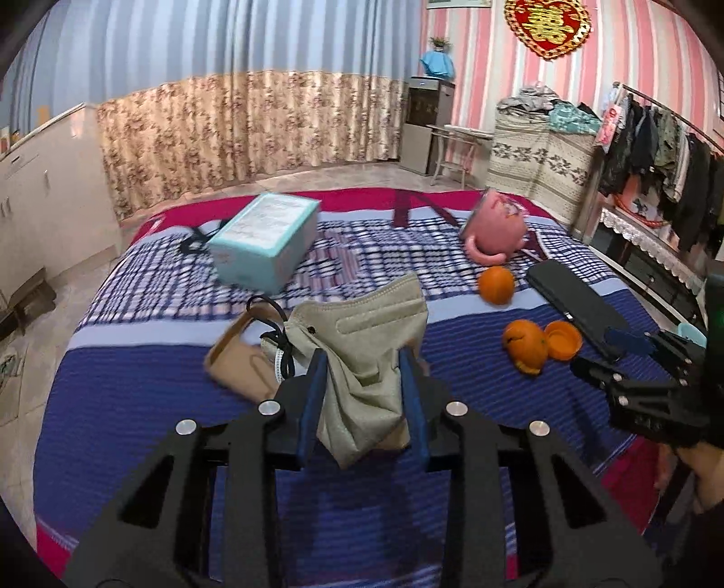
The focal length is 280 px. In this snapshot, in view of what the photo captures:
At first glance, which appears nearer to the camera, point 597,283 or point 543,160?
point 597,283

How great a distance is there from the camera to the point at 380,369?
11.3 cm

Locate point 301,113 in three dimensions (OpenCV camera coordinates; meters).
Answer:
(-0.517, -1.496, 2.026)

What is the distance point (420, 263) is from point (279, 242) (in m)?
0.148

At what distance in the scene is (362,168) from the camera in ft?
8.327

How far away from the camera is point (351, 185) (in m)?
2.103

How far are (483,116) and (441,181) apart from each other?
810 mm

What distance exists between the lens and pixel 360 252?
11.60 inches

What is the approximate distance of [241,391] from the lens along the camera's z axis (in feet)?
0.523

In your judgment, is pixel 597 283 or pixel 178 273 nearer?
pixel 178 273

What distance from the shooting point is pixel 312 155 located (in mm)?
2340

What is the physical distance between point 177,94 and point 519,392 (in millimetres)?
2300

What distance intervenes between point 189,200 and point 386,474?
2216 millimetres

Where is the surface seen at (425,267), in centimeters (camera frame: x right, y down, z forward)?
(6.7, -2.2, 29.1)

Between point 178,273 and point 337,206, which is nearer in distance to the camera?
point 178,273

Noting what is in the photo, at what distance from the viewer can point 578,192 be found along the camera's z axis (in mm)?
1421

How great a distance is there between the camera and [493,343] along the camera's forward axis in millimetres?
214

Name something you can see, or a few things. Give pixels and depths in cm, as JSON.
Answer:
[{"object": "bed", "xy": [136, 407], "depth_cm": 13.2}, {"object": "tan phone case", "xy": [235, 367], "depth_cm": 17.8}, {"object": "grey-green face mask", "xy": [367, 344], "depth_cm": 12.1}]
